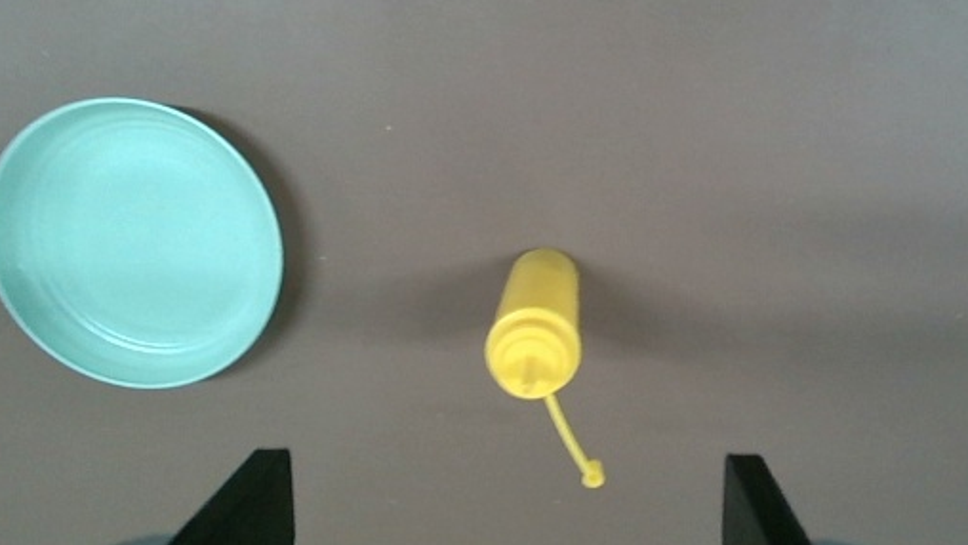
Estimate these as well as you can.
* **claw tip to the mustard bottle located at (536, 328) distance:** 201 millimetres.
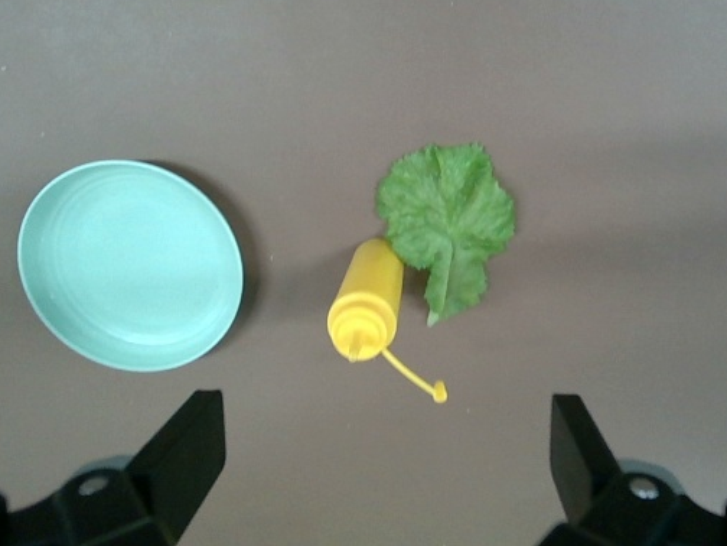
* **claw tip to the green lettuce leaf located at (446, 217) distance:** 333 millimetres.
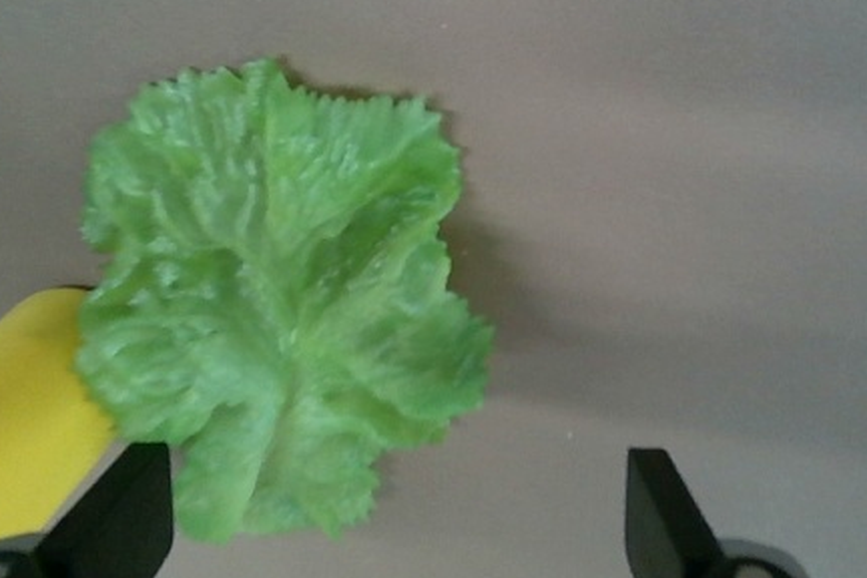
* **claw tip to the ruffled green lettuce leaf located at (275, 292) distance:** 64 millimetres.
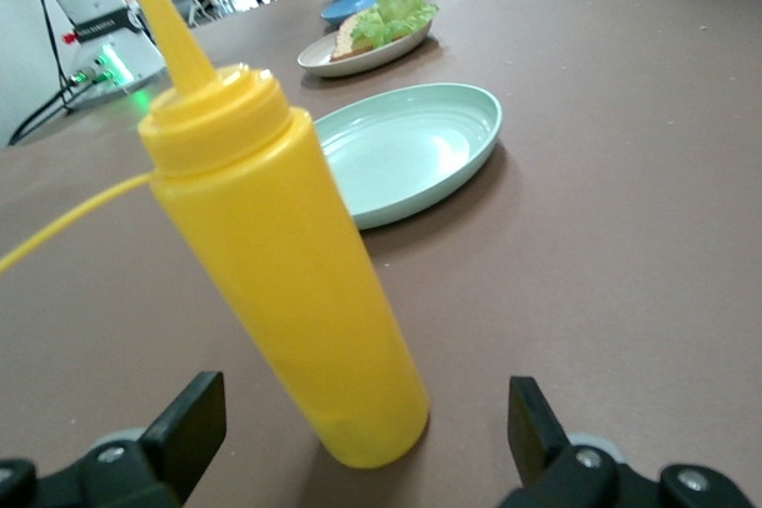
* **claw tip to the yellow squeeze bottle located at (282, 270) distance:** 59 millimetres.
